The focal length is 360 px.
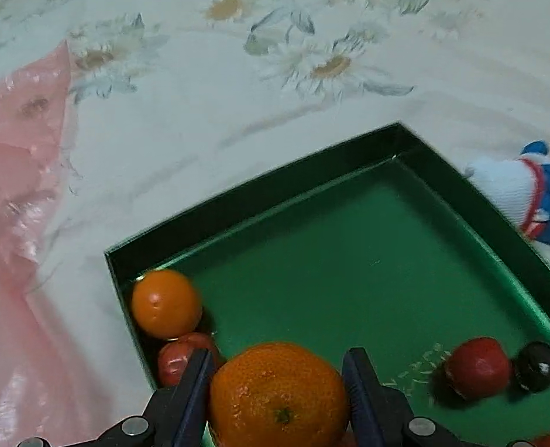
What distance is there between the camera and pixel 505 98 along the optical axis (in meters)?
0.301

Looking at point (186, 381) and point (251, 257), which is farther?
point (251, 257)

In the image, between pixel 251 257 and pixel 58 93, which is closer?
pixel 251 257

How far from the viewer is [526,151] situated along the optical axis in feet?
0.780

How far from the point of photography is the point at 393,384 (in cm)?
16.4

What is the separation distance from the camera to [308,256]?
216 mm

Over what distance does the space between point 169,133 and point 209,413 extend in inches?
9.58

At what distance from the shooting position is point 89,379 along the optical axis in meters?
0.165

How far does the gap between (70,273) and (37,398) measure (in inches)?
4.01

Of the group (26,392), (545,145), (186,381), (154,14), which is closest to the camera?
(186,381)

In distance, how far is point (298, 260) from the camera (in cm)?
21.5

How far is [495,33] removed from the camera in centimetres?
34.0

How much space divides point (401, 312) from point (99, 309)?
0.176m

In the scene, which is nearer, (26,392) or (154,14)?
(26,392)

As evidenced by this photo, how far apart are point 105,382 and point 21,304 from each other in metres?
0.068

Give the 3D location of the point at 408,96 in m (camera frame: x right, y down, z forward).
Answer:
(0.124, -0.121, 0.307)

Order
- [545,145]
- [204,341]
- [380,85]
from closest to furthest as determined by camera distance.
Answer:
[204,341] < [545,145] < [380,85]

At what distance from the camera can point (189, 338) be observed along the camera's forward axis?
0.162m

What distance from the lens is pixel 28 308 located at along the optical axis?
0.575 feet

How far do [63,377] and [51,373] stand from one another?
14mm

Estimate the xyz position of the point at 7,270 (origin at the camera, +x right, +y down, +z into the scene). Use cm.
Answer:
(-17.6, 2.5, 18.7)

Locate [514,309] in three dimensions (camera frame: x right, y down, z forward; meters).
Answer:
(0.149, 0.049, 0.182)
